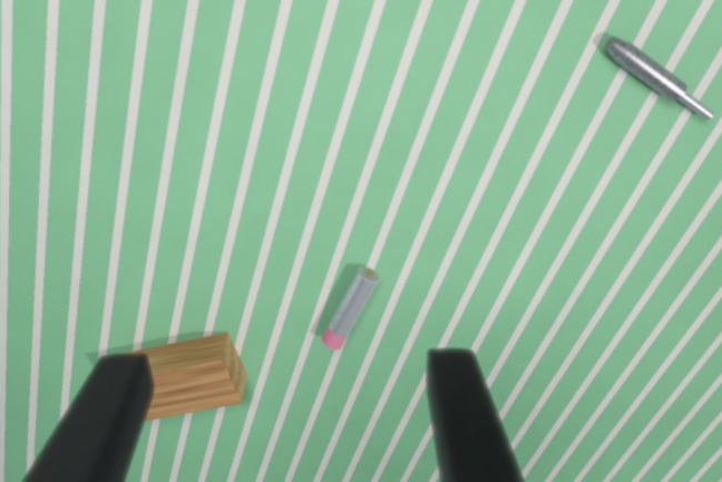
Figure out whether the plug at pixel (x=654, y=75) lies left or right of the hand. It's right for the plug at pixel (x=654, y=75).
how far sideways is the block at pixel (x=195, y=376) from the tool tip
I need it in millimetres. 60mm to the left, roughly.
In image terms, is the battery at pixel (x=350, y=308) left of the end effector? no
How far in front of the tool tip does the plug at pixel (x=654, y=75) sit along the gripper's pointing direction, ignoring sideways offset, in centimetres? Roughly 15.0cm ahead of the tips.
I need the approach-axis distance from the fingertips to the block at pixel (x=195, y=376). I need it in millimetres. Roughly 140mm.
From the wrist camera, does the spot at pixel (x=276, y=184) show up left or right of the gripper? Easy: left.
